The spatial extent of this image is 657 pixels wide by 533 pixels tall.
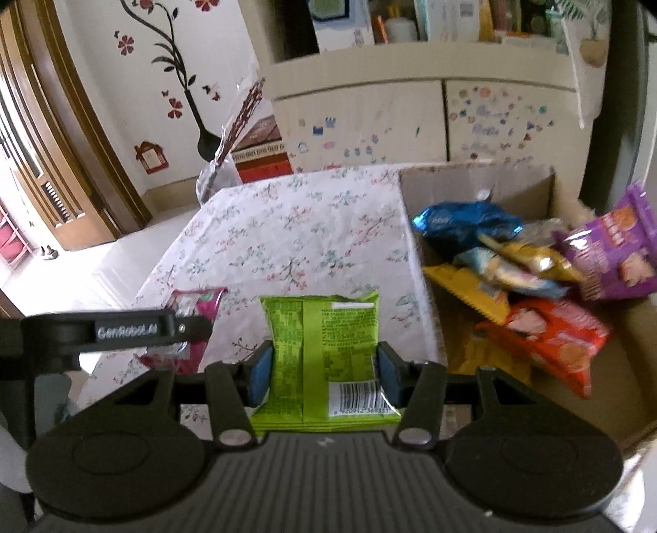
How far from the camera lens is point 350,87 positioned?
386 millimetres

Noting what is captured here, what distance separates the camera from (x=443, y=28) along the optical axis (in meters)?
0.290

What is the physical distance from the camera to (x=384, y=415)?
116 mm

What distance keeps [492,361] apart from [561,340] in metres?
0.052

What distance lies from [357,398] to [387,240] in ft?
0.819

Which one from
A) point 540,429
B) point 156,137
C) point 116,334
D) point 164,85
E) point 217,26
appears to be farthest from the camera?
point 156,137

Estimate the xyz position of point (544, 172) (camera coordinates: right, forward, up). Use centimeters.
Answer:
(24.4, 26.2, 11.7)

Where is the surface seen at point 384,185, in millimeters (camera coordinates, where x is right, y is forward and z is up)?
(87, 427, 134)

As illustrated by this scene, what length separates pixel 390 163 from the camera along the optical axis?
0.464 metres

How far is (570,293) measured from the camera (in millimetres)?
193

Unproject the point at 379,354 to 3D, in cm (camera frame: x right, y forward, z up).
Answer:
(2.2, 12.3, -3.2)

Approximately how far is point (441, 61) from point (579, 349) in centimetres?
39.2

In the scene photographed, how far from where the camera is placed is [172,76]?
2.692 ft

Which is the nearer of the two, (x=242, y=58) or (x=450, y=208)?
(x=450, y=208)

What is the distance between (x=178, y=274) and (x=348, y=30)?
431 millimetres

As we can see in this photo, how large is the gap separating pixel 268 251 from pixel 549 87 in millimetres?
480

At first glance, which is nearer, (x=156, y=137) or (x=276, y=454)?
(x=276, y=454)

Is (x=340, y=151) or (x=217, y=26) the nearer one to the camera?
(x=340, y=151)

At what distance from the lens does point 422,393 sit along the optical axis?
0.242ft

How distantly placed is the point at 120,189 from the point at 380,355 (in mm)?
1402

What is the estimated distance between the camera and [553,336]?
0.158m

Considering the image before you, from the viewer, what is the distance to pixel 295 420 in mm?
116

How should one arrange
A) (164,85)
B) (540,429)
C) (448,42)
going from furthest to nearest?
1. (164,85)
2. (448,42)
3. (540,429)
